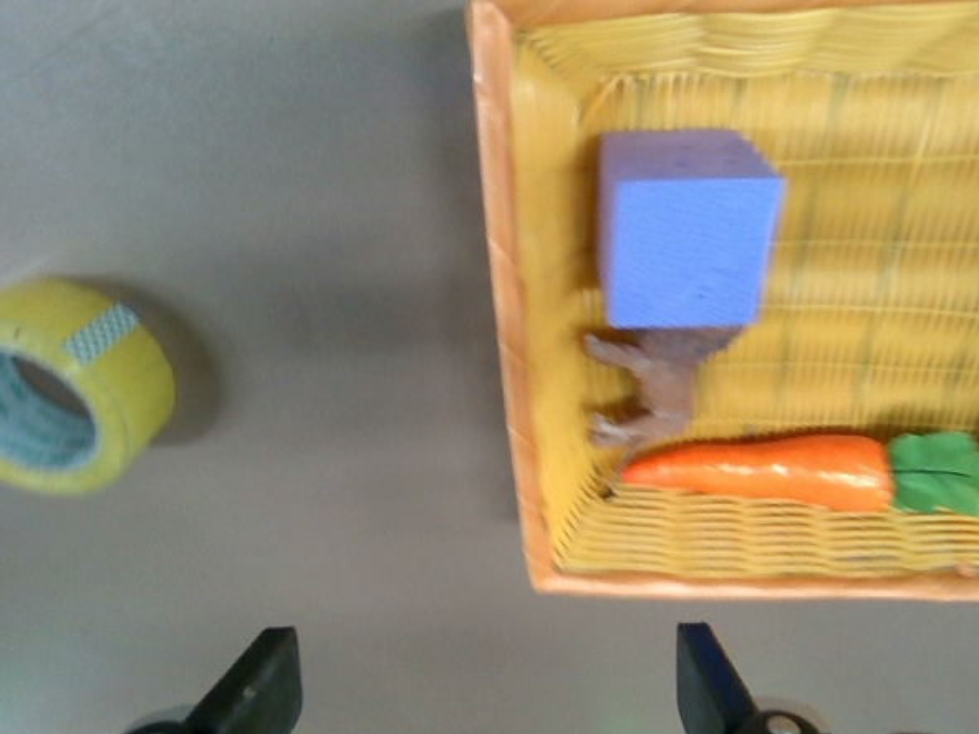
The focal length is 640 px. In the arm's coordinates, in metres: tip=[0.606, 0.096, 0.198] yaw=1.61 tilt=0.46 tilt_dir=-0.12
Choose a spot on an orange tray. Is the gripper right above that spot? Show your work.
Orange tray: pixel (506, 332)
Where the gripper would land: (527, 377)
Error right in the picture ≈ -0.008 m
Error up in the picture ≈ 0.021 m
Picture right, in the arm's axes = (cos(yaw), sin(yaw)) = (cos(1.61), sin(1.61)) = (-0.039, 0.999)
Picture up, in the arm's axes = (-sin(yaw), cos(yaw)) = (-0.999, -0.039)
Move = error right * picture right + error up * picture up = -0.008 * (-0.039, 0.999) + 0.021 * (-0.999, -0.039) = (-0.021, -0.009) m
Goal = tip + move = (0.606, 0.096) + (-0.021, -0.009) = (0.585, 0.087) m
Length of the move = sqrt((-0.021)^2 + (-0.009)^2) = 0.023 m
Lined up (within 0.02 m)? 0.023 >= 0.02, so no
